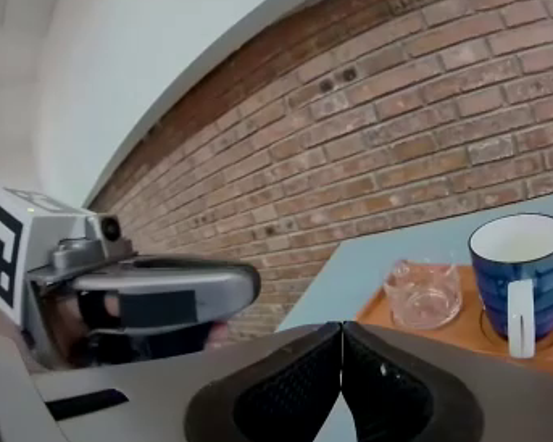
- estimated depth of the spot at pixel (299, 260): 869 millimetres
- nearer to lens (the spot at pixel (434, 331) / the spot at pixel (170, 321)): the spot at pixel (170, 321)
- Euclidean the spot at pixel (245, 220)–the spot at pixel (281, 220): 166 millimetres
